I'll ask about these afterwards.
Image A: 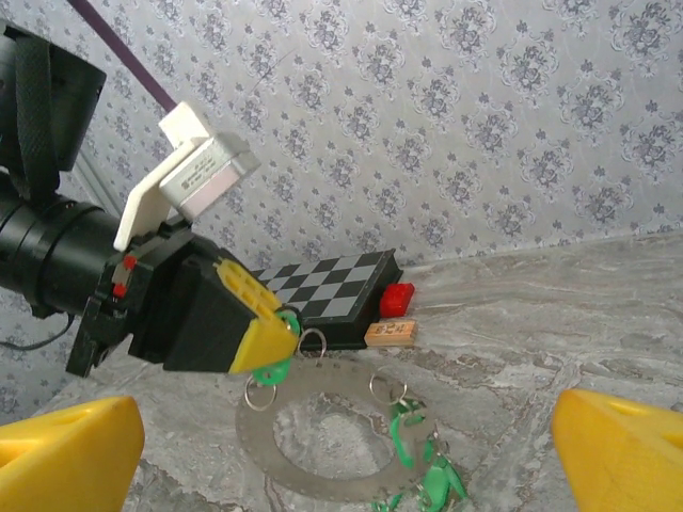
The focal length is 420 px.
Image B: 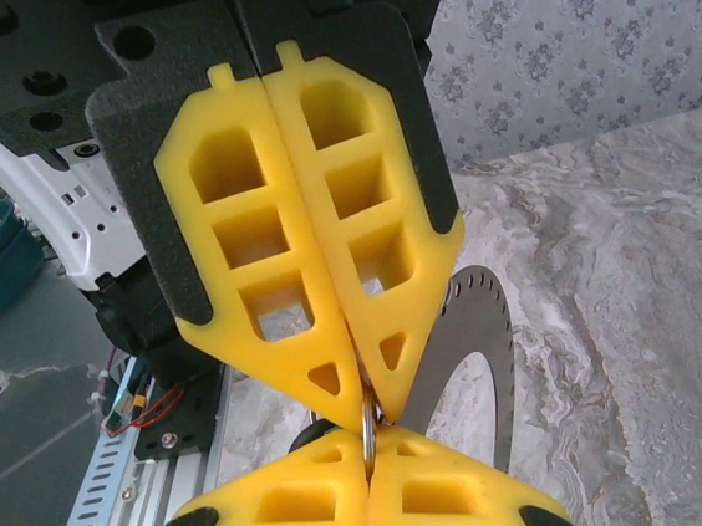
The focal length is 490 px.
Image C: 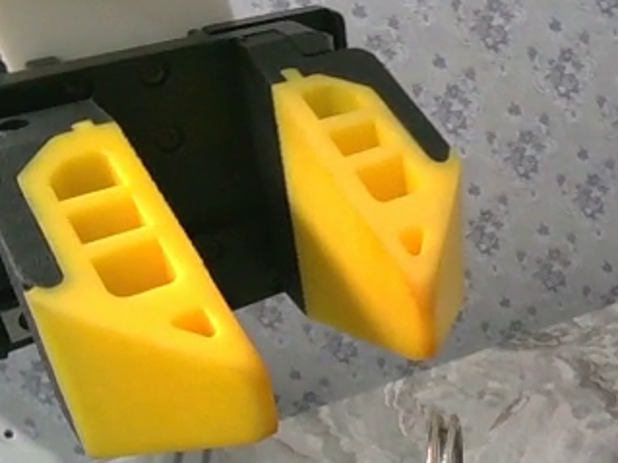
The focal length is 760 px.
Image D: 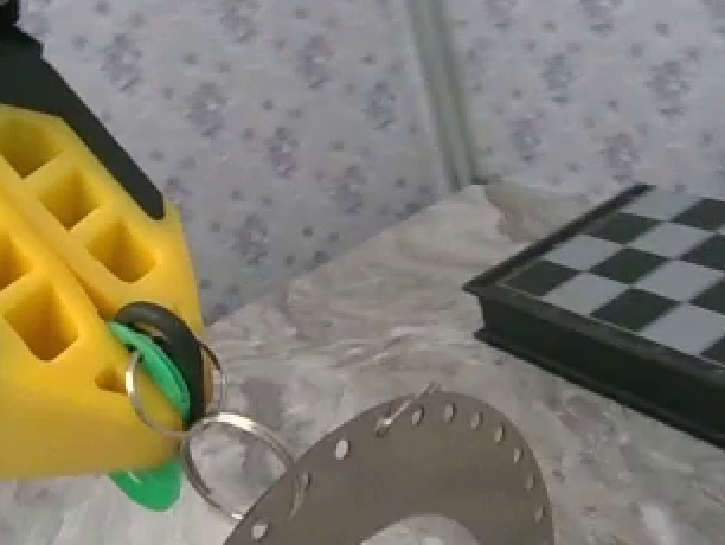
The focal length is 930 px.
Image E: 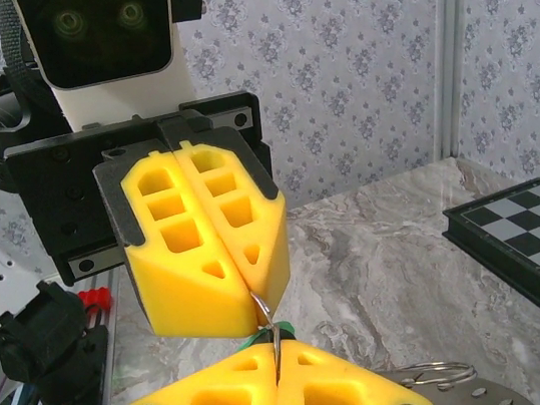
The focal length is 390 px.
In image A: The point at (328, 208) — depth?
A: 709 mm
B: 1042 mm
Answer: A: 709 mm
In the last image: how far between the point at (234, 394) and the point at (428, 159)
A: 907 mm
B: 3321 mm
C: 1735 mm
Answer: A: 907 mm
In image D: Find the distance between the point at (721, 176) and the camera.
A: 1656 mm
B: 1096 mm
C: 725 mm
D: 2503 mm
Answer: C: 725 mm
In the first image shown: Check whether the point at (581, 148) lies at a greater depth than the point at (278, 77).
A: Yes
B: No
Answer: B: No
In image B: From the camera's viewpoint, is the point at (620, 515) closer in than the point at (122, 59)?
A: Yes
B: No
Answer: B: No
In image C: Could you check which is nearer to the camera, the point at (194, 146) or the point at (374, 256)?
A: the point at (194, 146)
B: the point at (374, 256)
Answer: B: the point at (374, 256)
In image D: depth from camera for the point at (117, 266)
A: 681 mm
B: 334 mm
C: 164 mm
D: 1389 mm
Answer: C: 164 mm
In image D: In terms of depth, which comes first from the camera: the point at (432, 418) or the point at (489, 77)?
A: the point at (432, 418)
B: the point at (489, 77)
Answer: A: the point at (432, 418)
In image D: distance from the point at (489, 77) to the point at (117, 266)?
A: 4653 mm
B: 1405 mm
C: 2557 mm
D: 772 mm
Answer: D: 772 mm
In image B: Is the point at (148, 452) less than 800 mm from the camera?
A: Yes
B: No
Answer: A: Yes
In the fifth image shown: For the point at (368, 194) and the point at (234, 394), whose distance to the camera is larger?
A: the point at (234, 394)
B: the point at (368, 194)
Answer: B: the point at (368, 194)
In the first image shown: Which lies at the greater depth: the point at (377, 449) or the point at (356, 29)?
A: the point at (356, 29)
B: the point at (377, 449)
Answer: A: the point at (356, 29)
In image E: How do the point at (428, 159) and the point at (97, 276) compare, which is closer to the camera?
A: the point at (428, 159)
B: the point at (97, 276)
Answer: B: the point at (97, 276)
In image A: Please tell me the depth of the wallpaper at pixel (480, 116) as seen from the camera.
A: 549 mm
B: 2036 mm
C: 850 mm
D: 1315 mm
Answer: A: 549 mm
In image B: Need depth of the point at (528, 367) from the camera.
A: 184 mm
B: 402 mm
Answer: B: 402 mm
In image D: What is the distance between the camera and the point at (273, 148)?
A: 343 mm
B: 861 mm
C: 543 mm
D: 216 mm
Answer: B: 861 mm
